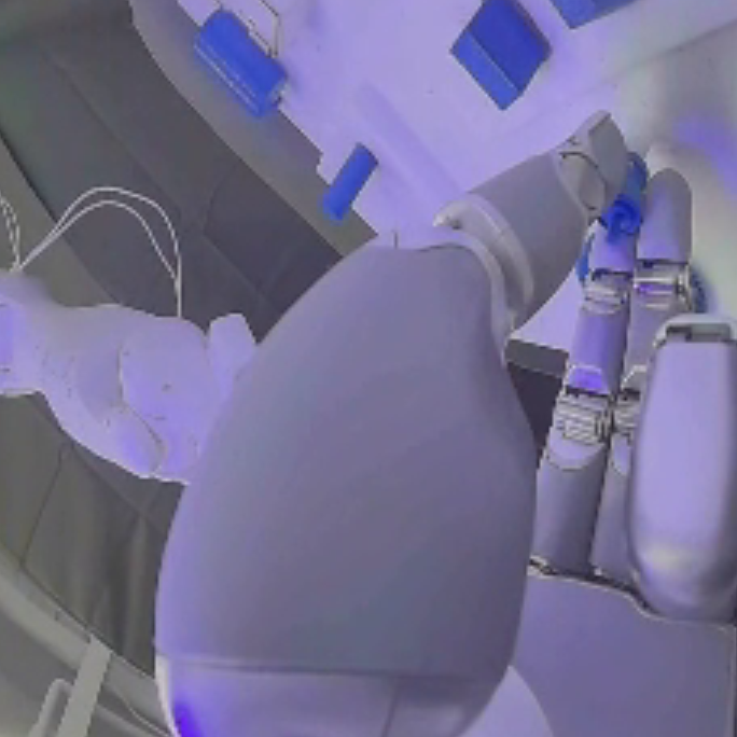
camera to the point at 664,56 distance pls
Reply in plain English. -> The camera is 8.1 cm from the point at 664,56.
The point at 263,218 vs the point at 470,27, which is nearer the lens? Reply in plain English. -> Looks like the point at 470,27.
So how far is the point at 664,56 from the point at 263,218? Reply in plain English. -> approx 150.5 cm
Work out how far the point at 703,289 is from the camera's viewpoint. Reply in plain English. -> Somewhere near 13.5 cm.
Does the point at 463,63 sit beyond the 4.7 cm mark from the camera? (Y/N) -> Y
